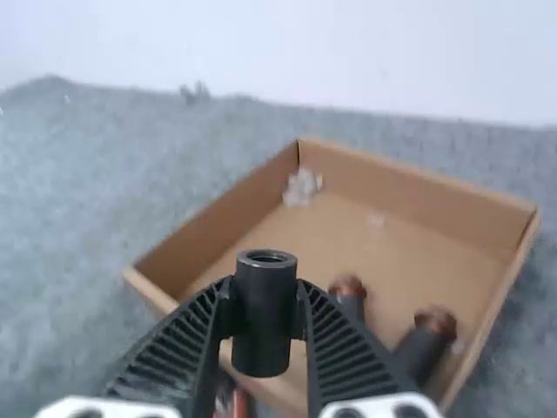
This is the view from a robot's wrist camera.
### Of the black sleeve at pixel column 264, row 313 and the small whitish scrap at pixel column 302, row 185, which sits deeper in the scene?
The small whitish scrap.

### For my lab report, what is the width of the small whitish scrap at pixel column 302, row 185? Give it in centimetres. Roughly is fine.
2 centimetres.

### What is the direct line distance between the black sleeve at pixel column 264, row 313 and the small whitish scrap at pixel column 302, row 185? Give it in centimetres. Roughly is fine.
18 centimetres.

